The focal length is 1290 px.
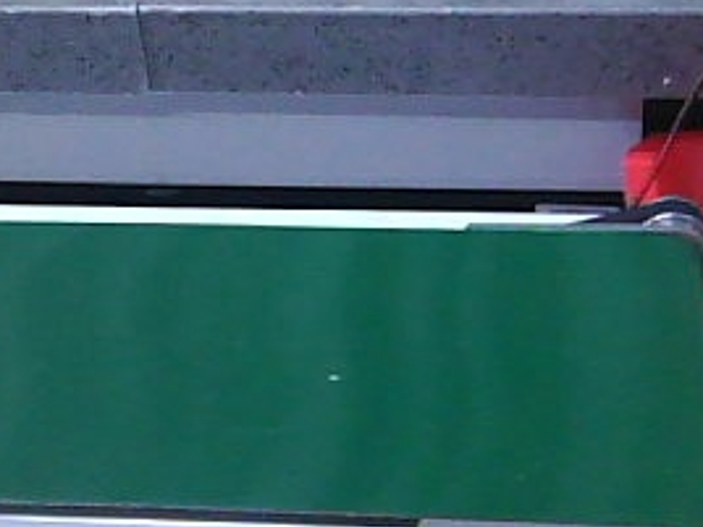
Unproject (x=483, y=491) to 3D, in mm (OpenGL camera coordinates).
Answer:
(31, -53, -295)

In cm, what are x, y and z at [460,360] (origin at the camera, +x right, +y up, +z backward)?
(3.0, -2.6, -34.8)

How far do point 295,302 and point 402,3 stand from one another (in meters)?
0.219

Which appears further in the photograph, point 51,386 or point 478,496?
point 51,386

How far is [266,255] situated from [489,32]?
0.610 feet

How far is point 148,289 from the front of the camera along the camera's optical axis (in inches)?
15.60

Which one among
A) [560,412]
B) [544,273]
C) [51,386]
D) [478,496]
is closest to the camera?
[478,496]

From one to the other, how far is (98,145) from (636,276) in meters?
0.330

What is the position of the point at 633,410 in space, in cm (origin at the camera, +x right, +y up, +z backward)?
(7.1, -3.7, -32.0)

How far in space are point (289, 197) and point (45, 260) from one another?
22.3cm

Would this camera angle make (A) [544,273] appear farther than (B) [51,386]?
Yes

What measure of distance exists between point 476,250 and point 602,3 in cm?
18.7

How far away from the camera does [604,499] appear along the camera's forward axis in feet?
0.949

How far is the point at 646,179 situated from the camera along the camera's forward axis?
21.75 inches

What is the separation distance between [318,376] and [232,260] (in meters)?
0.076

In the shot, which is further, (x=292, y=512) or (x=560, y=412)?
(x=560, y=412)

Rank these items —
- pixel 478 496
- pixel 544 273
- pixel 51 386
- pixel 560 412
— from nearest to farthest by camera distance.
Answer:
1. pixel 478 496
2. pixel 560 412
3. pixel 51 386
4. pixel 544 273

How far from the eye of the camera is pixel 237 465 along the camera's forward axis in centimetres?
31.0

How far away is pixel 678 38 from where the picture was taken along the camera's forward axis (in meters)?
0.534

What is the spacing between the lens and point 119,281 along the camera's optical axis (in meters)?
0.401

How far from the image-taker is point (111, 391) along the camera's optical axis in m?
0.343

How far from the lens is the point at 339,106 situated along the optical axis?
0.597 m

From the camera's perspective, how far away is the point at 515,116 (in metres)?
0.584
